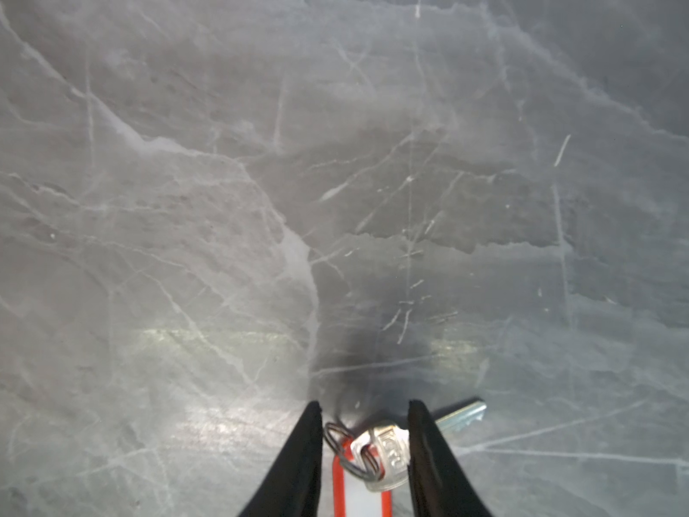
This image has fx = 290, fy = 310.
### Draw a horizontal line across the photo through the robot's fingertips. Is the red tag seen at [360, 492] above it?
no

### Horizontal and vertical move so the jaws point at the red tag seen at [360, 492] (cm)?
0.1 left, then 4.1 down

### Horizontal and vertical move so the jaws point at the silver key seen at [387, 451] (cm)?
1.0 right, then 2.8 down

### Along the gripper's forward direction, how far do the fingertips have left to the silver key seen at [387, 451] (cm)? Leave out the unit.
0.6

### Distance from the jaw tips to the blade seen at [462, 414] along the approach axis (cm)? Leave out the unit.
1.2

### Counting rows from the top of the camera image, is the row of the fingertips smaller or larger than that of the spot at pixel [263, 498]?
smaller

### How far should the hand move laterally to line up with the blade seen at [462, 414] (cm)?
3.9 right

